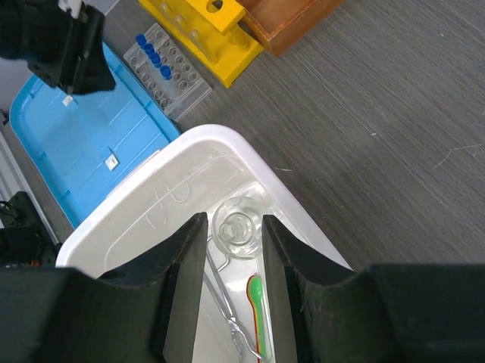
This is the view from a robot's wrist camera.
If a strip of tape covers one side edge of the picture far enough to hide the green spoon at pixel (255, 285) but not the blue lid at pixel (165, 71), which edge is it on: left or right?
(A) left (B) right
B
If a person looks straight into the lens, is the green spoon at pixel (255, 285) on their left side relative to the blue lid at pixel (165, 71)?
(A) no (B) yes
B
